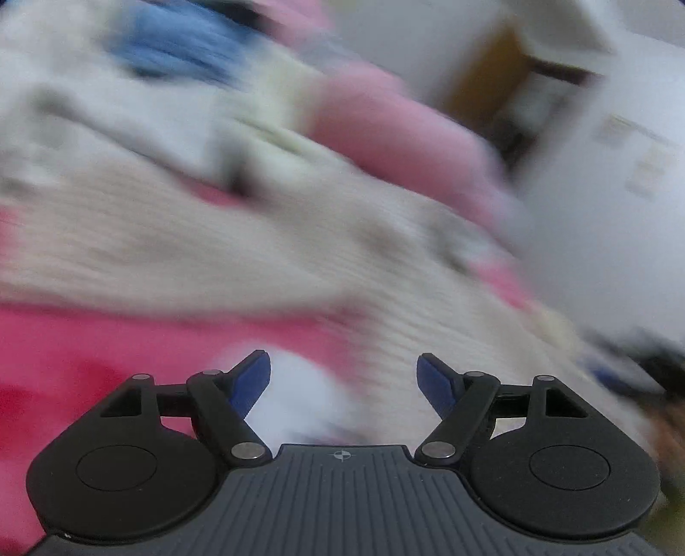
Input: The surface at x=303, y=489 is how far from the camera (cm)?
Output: 4.8 cm
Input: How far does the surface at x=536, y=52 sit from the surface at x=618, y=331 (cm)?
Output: 239.2 cm
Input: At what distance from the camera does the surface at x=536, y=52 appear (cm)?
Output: 191.6 cm
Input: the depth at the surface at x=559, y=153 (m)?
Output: 1.709 m
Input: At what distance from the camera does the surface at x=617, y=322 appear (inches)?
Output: 44.7 in
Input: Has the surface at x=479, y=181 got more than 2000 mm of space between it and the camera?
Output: no
